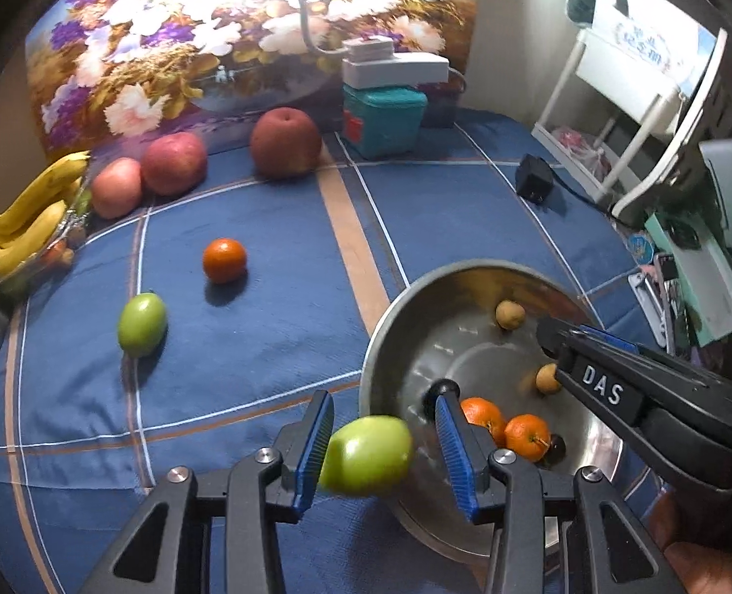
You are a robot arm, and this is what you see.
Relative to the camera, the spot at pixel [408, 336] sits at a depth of 0.209 m.
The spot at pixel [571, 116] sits 0.507 m from the camera.
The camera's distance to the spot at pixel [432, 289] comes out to 0.215 m.
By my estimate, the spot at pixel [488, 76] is 0.407 m from the camera.
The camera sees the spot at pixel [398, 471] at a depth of 0.107 m.
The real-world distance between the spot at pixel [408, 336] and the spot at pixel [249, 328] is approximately 0.117 m.
